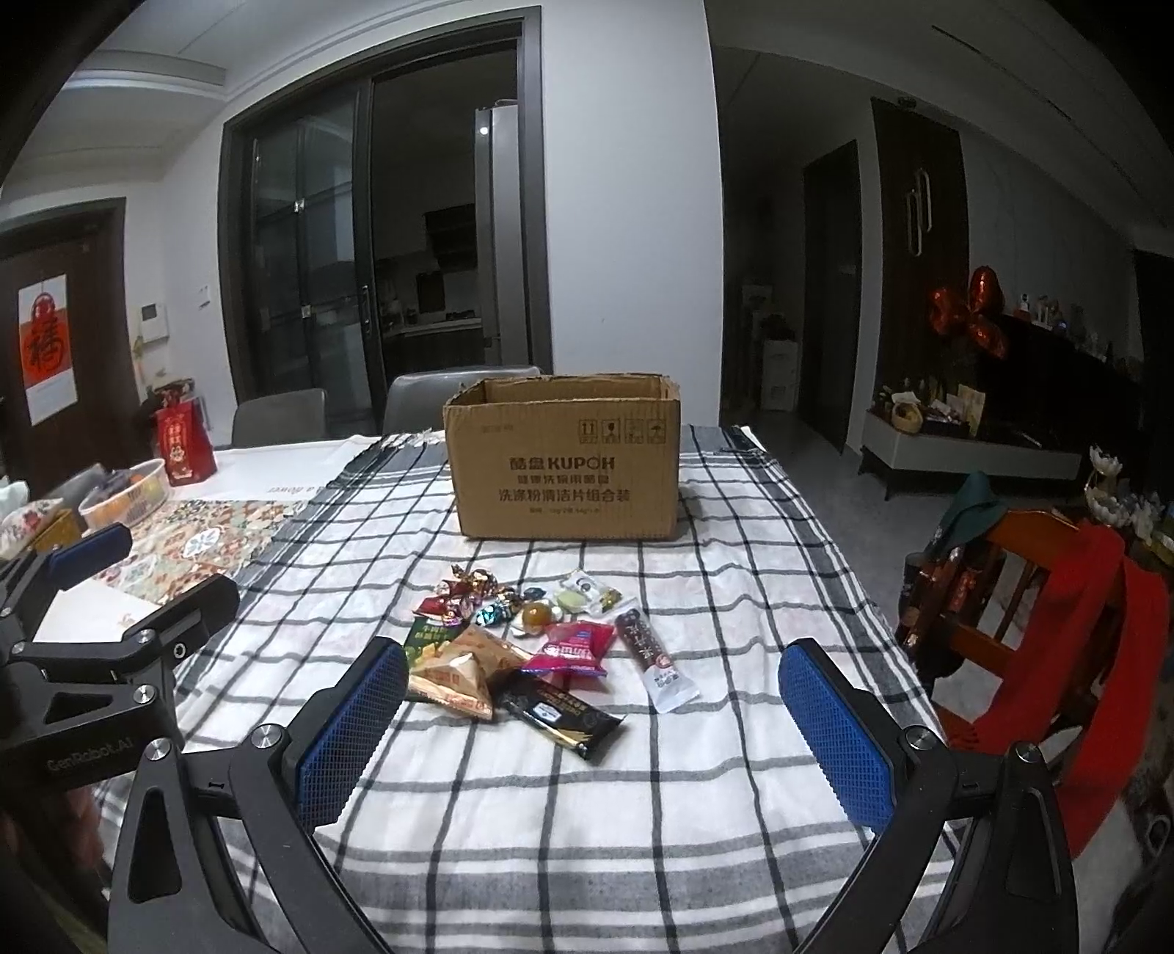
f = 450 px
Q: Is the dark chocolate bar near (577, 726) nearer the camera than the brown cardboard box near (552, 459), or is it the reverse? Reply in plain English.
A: In the comparison between the dark chocolate bar near (577, 726) and the brown cardboard box near (552, 459), the closer to the camera is the dark chocolate bar.
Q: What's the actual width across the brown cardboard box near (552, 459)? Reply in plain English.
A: The estimated width of the brown cardboard box near (552, 459) is 22.9 centimetres.
